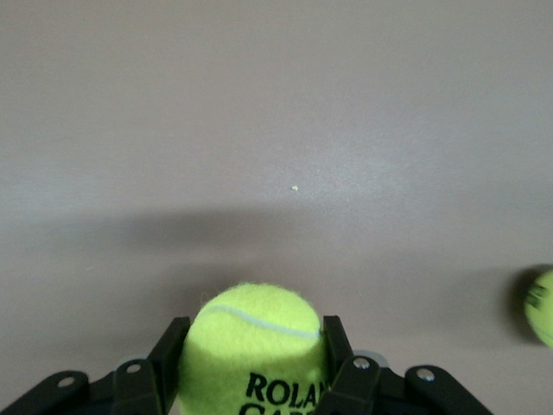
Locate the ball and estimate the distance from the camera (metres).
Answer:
(252, 341), 0.131 metres

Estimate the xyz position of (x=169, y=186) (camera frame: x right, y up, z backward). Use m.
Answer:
(-0.088, 0.018, -0.270)

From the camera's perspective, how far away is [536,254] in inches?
10.60

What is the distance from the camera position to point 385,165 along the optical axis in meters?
0.27

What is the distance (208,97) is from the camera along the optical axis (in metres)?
0.27

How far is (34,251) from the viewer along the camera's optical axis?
0.27 meters

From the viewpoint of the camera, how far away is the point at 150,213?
0.27 meters

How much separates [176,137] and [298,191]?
0.11m

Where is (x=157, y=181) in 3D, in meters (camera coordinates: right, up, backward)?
(-0.098, 0.022, -0.270)

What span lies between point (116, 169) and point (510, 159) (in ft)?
1.05

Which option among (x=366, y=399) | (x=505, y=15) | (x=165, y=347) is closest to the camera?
(x=366, y=399)

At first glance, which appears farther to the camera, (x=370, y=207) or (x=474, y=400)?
(x=370, y=207)

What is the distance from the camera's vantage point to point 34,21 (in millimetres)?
267

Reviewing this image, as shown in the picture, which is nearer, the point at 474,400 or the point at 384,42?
the point at 474,400

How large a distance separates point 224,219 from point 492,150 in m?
0.22

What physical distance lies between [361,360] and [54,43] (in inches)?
12.56

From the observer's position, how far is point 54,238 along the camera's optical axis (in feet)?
0.89

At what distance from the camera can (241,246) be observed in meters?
0.27
